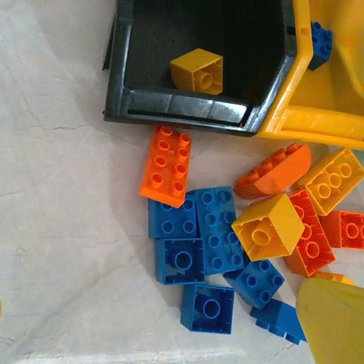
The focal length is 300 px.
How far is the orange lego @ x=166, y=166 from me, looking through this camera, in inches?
8.5 in
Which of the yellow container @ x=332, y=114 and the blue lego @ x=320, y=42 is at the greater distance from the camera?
The blue lego
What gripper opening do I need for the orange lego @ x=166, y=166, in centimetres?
3.2 cm
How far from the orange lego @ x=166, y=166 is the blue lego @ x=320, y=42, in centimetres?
20.3 cm
